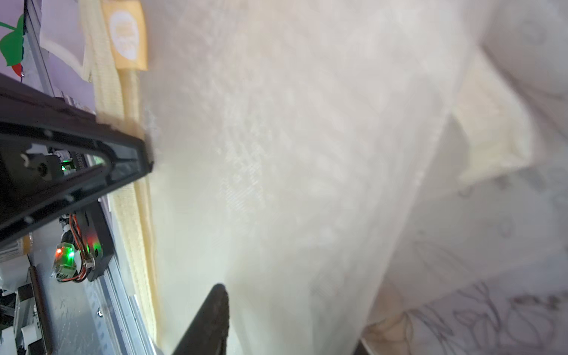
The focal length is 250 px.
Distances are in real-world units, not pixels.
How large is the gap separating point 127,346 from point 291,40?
291 mm

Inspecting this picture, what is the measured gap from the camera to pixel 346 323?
0.098 meters

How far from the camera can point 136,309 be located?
0.217 meters

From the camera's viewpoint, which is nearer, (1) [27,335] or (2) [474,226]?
(2) [474,226]

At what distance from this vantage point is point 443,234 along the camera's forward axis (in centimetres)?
7.7

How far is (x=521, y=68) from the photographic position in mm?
60

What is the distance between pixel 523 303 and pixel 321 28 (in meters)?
0.082

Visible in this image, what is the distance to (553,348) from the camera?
0.068 metres

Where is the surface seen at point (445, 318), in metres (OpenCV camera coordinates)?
(0.047, 0.038, 0.081)

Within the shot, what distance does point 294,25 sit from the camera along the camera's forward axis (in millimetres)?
63

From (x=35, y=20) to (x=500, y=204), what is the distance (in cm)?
53.0

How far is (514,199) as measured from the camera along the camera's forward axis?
6.7 centimetres

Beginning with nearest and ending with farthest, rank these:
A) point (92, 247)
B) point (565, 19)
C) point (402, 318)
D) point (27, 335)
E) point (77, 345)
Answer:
1. point (565, 19)
2. point (402, 318)
3. point (92, 247)
4. point (77, 345)
5. point (27, 335)

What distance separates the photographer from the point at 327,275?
0.323ft

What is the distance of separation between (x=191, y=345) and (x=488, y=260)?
0.081m

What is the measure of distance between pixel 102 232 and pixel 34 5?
34.9 centimetres

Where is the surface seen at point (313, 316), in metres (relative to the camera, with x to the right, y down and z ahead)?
(0.011, 0.051, 0.106)

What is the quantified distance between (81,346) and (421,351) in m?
0.433

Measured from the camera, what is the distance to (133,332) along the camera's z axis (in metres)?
0.226

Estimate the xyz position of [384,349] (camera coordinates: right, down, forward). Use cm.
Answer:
(3.4, 5.5, 9.3)

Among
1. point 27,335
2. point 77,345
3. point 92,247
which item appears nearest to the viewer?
point 92,247

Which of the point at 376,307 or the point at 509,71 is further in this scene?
the point at 376,307

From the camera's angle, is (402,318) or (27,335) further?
(27,335)
